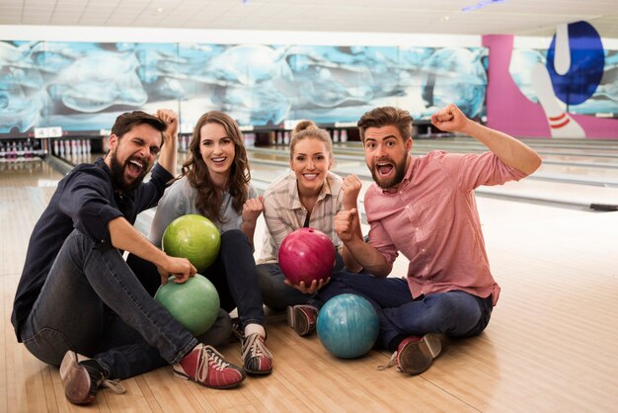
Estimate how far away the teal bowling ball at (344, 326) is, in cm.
187.8
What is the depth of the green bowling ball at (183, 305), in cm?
185.7
